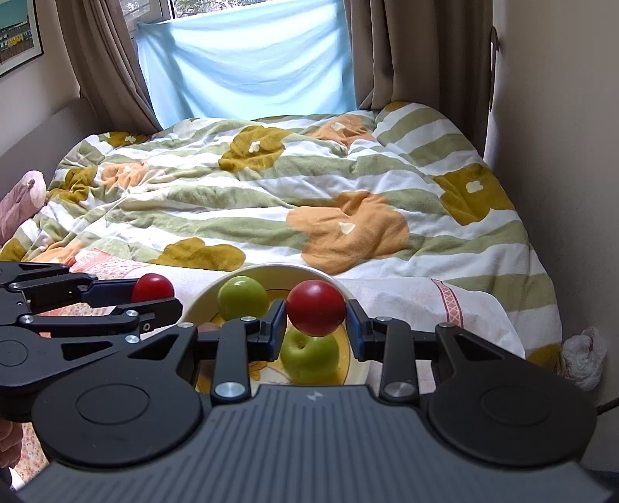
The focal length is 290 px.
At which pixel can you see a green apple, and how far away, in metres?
(309, 358), 0.221 metres

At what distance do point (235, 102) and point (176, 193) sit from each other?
801 mm

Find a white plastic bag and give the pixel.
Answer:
(584,356)

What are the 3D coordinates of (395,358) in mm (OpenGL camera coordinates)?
(23, -33, -72)

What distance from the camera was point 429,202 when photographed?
0.658 meters

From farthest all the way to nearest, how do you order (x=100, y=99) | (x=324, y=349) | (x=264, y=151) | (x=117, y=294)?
(x=100, y=99)
(x=264, y=151)
(x=324, y=349)
(x=117, y=294)

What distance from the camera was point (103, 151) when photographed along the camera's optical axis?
3.586 ft

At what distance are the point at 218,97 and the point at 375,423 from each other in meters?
1.623

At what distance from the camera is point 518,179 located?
2.817ft

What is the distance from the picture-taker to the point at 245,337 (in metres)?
0.088

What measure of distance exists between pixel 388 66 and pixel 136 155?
1131 millimetres

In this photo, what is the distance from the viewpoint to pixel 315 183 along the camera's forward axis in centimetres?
76.2

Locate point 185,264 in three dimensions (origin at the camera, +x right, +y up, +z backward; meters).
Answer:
(-0.307, -0.060, -0.649)

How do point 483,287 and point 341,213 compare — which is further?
point 341,213

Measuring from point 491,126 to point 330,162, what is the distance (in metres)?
0.821

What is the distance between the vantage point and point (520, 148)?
0.817 metres

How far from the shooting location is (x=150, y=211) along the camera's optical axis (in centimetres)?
82.5

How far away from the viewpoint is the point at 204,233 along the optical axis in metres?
0.714

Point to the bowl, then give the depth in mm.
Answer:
(201, 305), 298 mm

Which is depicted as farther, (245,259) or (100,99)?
(100,99)
